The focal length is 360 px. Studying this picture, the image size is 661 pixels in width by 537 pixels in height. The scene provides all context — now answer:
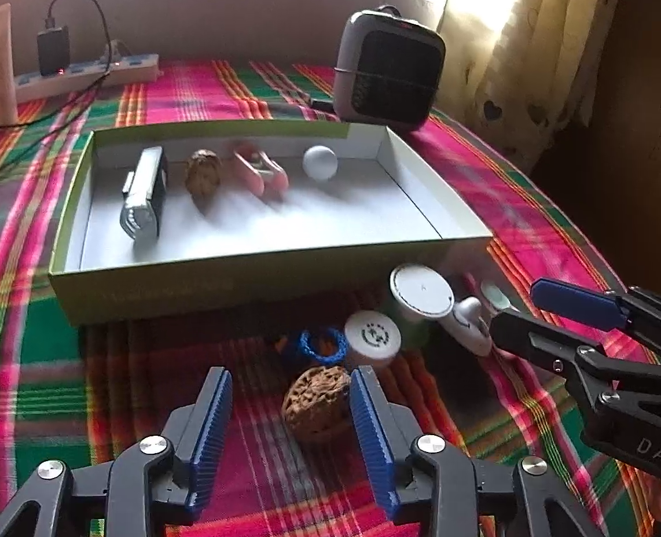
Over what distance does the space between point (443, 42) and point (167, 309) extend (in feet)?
1.26

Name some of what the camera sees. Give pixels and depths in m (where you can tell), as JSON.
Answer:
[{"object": "small white cap", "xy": [372, 336], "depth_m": 0.156}, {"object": "loose walnut", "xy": [317, 408], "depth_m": 0.119}, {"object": "green box", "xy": [245, 286], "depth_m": 0.158}, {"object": "blue ring", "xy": [321, 345]}]

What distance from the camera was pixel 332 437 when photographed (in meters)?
0.12

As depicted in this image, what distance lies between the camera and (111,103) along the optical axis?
12.37 inches

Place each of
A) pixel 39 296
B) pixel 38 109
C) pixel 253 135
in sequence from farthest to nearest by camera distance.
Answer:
1. pixel 38 109
2. pixel 253 135
3. pixel 39 296

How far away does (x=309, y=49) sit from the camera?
597 mm

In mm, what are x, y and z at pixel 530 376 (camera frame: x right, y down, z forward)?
(124, 64, 187)

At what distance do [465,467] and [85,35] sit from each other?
2.267ft

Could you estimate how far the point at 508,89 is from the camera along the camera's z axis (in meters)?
0.70

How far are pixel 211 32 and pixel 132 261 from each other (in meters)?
0.53

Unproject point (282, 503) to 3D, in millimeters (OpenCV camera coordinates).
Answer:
(-16, 88, 112)

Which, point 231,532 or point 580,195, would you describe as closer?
point 231,532

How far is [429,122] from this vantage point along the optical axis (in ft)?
1.56

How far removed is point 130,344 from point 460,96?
864 millimetres

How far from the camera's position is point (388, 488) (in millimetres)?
69

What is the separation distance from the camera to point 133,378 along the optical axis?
0.13 metres

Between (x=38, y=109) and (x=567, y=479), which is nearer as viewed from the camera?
(x=567, y=479)

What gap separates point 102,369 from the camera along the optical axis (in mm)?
128
